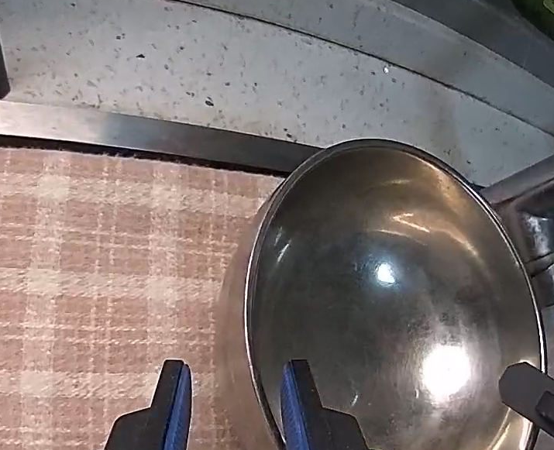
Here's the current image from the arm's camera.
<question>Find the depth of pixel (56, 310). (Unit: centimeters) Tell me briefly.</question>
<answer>16.5 cm or so.</answer>
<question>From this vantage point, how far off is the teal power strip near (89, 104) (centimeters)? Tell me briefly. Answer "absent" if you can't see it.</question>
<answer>absent</answer>
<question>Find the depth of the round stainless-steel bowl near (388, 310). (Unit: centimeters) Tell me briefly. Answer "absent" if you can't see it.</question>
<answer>19.5 cm, roughly.</answer>
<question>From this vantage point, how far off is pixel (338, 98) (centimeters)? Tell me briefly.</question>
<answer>31.8 cm from the camera.</answer>
